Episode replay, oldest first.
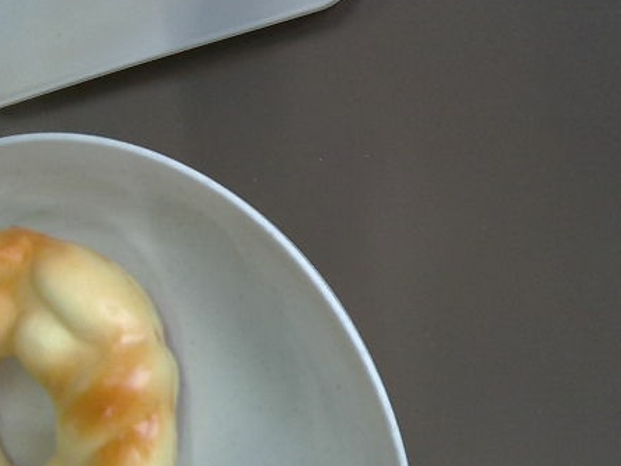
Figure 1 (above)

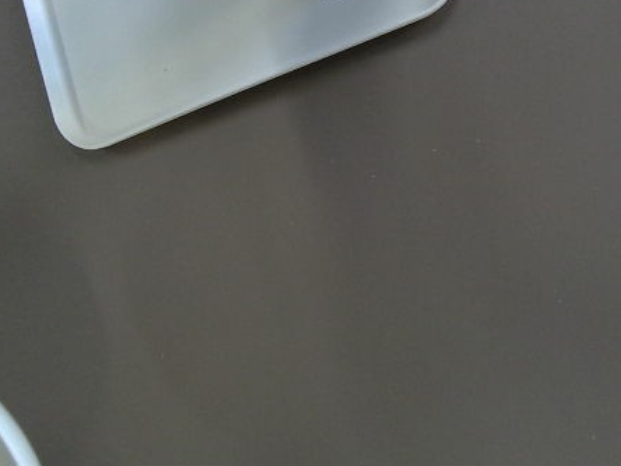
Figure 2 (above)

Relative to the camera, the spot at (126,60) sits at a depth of 461 millimetres.
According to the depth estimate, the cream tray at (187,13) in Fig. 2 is 440 millimetres from the camera.
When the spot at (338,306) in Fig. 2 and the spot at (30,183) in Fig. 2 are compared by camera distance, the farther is the spot at (30,183) in Fig. 2.
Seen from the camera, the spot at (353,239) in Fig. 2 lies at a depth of 409 millimetres.
